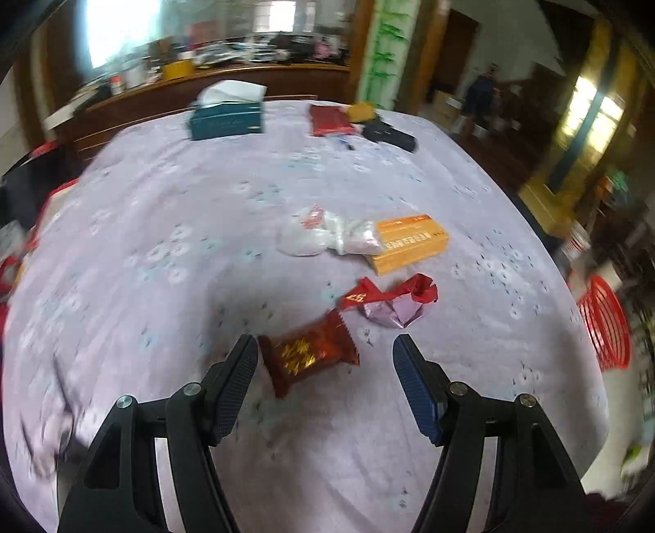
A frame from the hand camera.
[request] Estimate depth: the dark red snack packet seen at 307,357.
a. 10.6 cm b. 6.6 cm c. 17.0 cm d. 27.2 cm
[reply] c. 17.0 cm
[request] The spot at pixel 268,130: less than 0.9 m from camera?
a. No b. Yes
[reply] b. Yes
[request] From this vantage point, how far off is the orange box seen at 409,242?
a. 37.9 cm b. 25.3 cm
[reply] b. 25.3 cm
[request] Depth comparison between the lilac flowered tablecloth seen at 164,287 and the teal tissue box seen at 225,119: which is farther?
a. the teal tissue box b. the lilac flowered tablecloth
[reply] a. the teal tissue box
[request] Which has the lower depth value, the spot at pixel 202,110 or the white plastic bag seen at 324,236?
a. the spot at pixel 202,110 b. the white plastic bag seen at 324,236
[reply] b. the white plastic bag seen at 324,236
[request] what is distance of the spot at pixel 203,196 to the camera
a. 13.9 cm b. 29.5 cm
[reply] b. 29.5 cm
